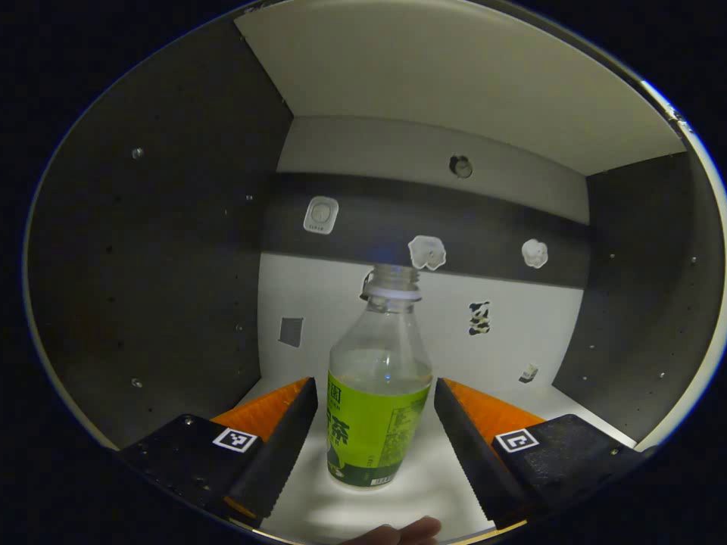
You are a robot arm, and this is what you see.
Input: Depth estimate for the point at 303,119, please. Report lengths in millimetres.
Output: around 253 mm
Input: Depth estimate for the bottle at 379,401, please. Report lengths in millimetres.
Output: around 100 mm
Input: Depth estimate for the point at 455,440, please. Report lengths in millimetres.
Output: around 89 mm
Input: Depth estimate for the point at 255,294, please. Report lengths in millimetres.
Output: around 264 mm
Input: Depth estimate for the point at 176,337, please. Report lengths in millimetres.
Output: around 132 mm
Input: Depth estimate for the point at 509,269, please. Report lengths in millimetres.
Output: around 258 mm
